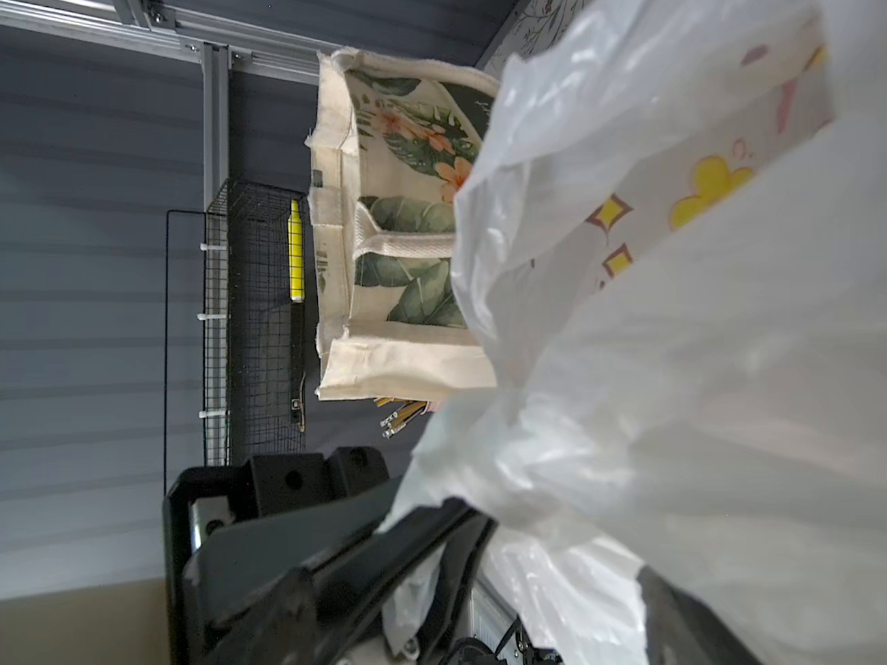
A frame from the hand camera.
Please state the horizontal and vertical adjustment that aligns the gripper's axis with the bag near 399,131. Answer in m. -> left by 0.05 m, up by 0.06 m
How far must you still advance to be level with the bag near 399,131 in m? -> approx. 0.29 m
